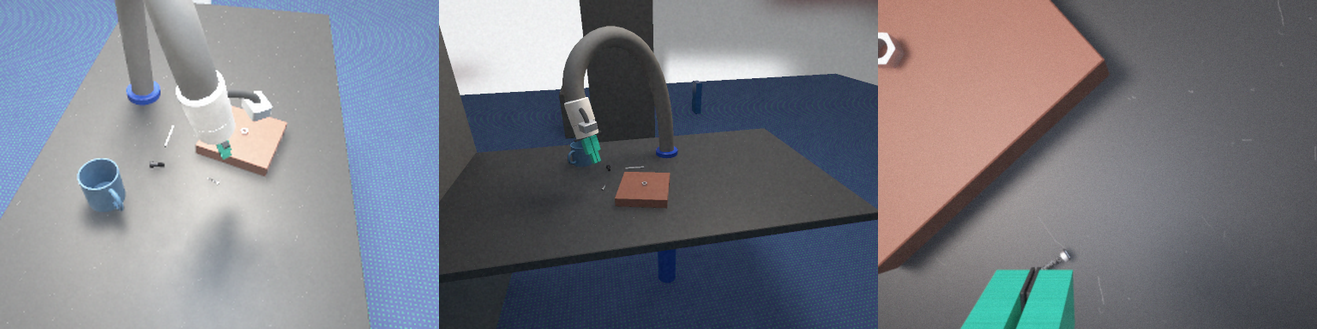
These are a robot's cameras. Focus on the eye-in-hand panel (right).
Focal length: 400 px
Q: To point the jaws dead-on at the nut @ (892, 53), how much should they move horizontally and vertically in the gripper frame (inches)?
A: left 3.6, up 3.0
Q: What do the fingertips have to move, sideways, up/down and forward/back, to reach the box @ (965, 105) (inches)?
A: left 2.2, up 1.9, forward 4.1
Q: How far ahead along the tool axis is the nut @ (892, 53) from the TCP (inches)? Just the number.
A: 4.2
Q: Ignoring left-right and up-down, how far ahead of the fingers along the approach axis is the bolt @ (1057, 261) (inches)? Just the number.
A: 4.0
